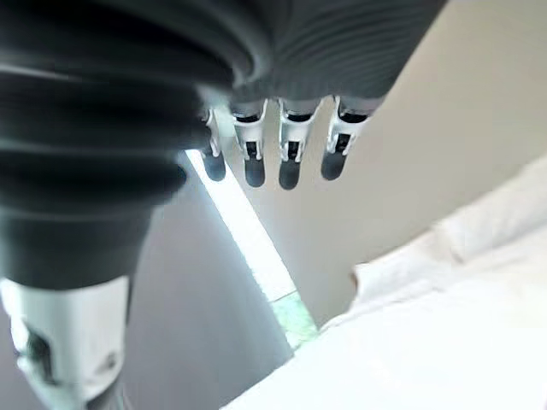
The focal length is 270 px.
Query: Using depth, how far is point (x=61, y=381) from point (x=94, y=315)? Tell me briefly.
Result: Straight line: 38 mm.
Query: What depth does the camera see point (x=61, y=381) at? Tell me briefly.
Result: It's about 82 mm away.
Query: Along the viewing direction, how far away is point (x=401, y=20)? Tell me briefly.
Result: About 64 mm from the camera.
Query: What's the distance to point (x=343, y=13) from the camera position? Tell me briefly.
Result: Roughly 61 mm from the viewpoint.
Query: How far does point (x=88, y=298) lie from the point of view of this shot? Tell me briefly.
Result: Approximately 64 mm.
